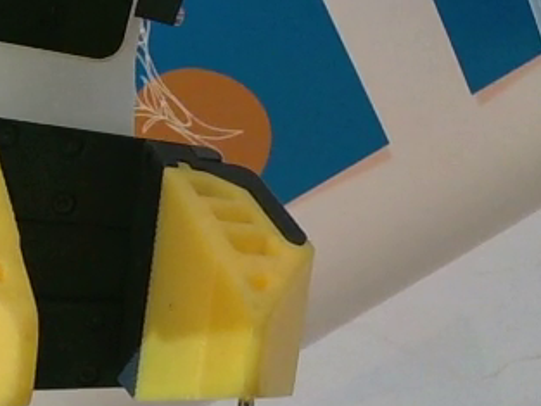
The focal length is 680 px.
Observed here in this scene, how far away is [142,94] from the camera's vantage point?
68.7 cm

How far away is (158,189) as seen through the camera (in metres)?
0.161

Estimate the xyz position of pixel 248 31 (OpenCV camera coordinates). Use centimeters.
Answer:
(-2.3, -17.4, 69.6)

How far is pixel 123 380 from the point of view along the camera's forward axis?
0.574 feet

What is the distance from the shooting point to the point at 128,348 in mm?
171

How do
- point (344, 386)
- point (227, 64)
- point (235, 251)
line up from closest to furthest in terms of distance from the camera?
point (235, 251)
point (344, 386)
point (227, 64)

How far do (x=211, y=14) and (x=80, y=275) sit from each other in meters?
0.551

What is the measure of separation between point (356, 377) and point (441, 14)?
0.393 metres

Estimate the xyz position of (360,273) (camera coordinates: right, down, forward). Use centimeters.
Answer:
(10.5, 8.3, 80.1)

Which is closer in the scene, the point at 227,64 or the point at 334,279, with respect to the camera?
the point at 227,64

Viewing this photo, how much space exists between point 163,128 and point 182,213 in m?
0.568

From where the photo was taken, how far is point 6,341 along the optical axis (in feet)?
0.306

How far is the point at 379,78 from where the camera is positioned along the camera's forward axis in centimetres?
74.3

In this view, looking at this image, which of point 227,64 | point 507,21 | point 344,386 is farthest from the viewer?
point 507,21

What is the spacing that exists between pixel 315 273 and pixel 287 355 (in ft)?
2.192

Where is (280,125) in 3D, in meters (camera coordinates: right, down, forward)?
(0.010, -0.083, 0.731)

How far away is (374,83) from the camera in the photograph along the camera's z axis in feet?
2.438

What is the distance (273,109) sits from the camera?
724mm

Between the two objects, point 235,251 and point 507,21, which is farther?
point 507,21

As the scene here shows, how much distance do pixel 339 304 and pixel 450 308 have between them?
0.521ft

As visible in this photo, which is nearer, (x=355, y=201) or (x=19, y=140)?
(x=19, y=140)

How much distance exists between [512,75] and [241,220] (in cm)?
70.4

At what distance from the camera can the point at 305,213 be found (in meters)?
0.765
